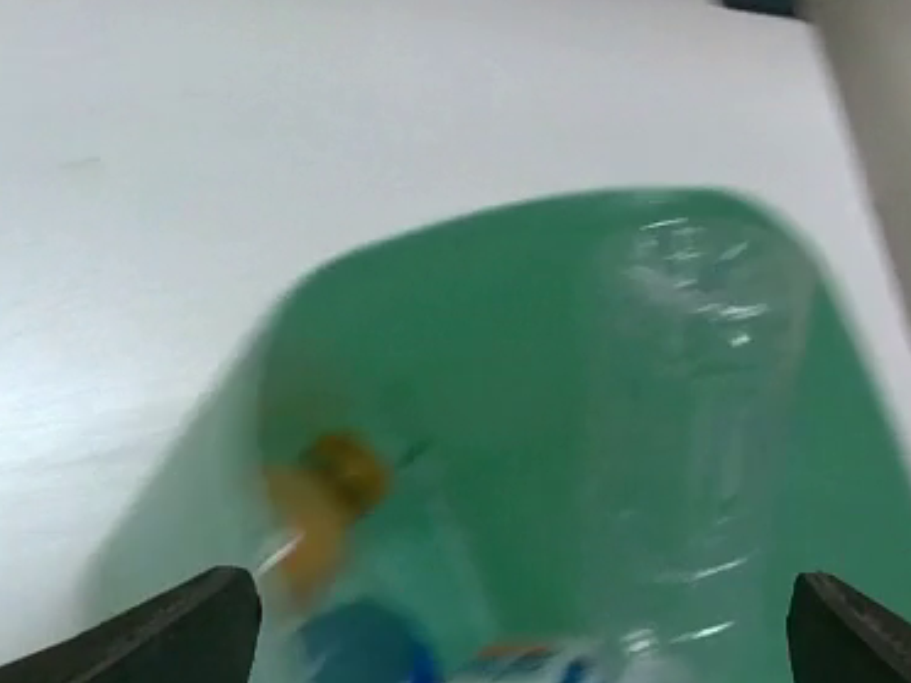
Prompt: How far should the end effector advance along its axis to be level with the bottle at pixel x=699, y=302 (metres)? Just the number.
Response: 0.155

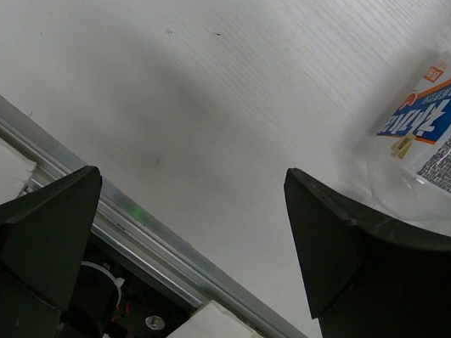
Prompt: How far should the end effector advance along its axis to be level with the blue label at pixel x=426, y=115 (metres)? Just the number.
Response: 0.055

